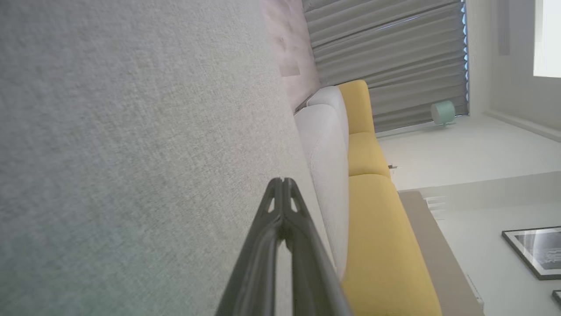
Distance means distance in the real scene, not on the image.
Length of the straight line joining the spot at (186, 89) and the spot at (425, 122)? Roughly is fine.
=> About 3.9m, straight-line.
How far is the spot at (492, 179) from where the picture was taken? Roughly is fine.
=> The camera is 1.7m from the spot at (492, 179).
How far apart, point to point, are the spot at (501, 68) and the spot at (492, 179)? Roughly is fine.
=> Around 2.0m.
